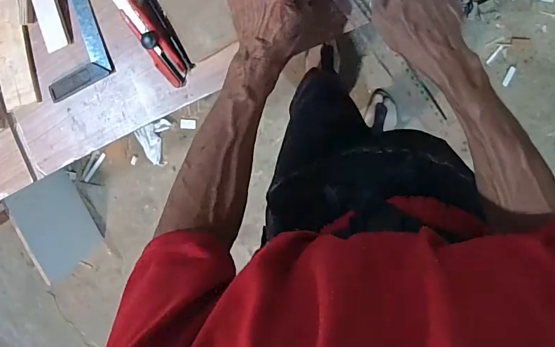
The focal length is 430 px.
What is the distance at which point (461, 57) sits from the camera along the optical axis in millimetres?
340

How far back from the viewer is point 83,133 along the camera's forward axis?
58.2cm

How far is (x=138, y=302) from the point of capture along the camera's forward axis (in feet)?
1.063

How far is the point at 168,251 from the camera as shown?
0.367m

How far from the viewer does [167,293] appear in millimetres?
325

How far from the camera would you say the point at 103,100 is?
560 mm

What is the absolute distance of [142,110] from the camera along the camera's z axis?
0.554 meters

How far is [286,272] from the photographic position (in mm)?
304

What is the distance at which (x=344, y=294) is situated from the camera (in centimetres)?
26.9
